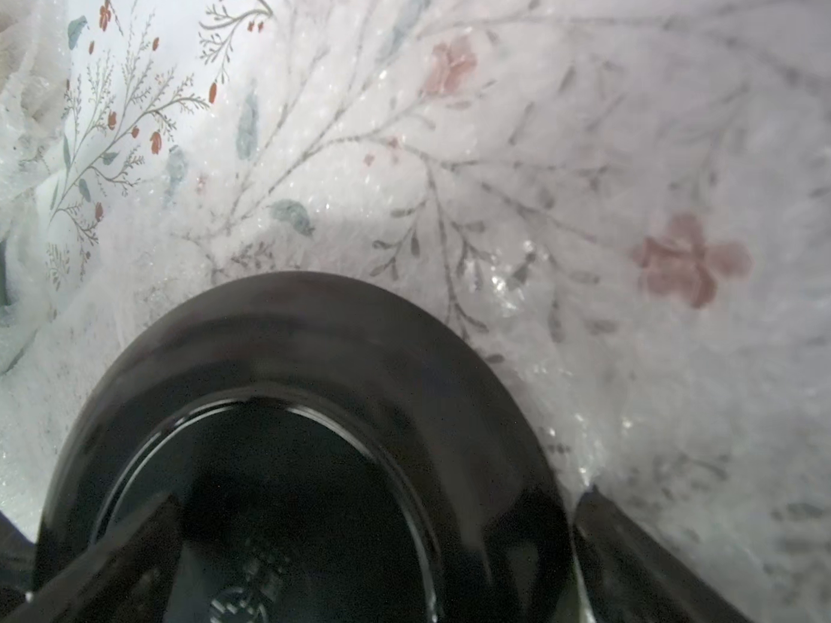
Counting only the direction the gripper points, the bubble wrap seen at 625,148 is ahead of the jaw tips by 3.3 cm.
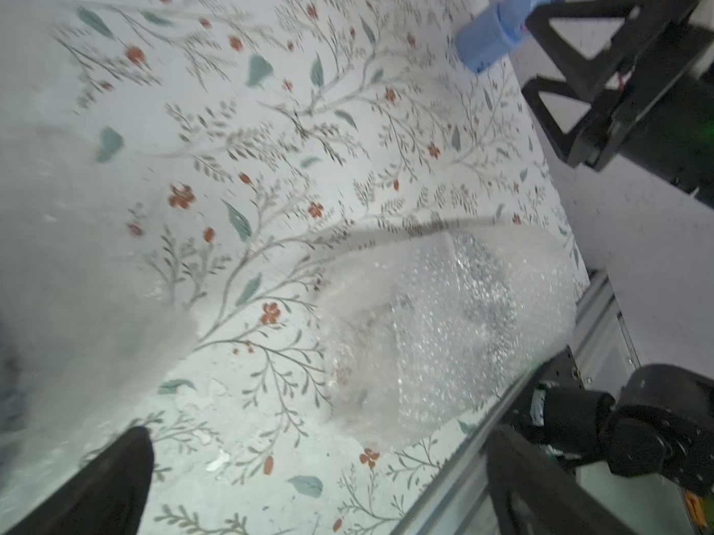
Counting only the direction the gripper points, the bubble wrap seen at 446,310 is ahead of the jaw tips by 21.6 cm.
